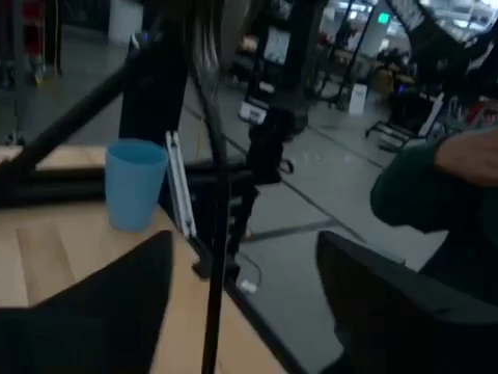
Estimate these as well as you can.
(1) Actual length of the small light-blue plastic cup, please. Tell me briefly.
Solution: About 12.2 cm.
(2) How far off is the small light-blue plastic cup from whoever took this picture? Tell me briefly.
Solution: 40.9 cm from the camera.
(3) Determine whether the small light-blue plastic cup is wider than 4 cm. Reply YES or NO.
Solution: YES
